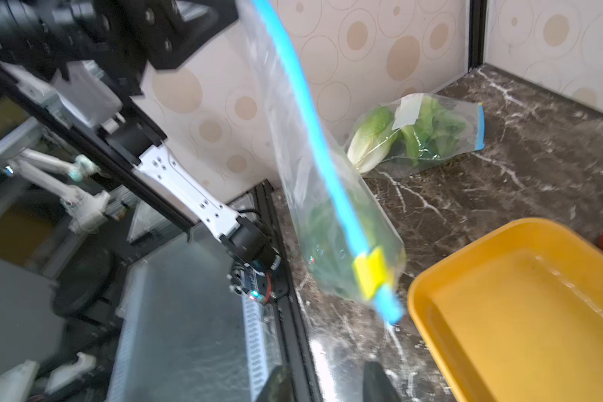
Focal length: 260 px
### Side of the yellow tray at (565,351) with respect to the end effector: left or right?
Confirmed: right.

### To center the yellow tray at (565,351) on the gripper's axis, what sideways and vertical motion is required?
Go 12.6 inches right and 8.1 inches down.

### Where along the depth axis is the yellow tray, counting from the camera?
About 13.7 inches from the camera.

